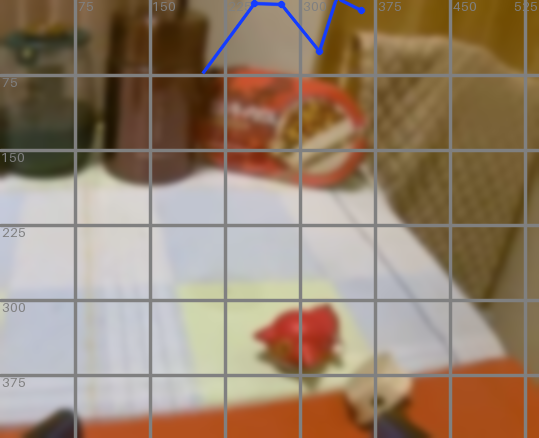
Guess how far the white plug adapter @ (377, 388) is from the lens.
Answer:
Roughly 339mm
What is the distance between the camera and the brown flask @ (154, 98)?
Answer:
Roughly 550mm
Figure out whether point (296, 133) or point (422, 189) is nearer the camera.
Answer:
Point (296, 133)
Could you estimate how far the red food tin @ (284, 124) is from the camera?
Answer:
Roughly 634mm
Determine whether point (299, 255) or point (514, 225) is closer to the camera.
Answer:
Point (299, 255)
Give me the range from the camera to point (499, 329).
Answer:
Roughly 1046mm
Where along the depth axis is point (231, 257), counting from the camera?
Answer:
Roughly 500mm
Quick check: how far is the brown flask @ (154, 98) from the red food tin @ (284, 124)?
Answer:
Roughly 164mm
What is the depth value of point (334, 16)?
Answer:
Roughly 701mm
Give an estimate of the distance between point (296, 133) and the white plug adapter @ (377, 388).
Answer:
Roughly 370mm
